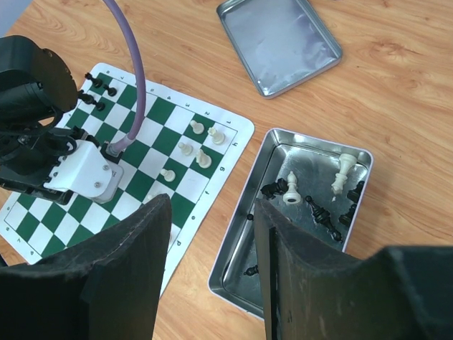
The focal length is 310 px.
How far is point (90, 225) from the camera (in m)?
0.444
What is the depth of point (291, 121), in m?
0.395
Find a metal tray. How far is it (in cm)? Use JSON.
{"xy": [288, 49], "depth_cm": 42.8}
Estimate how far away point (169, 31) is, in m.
0.520
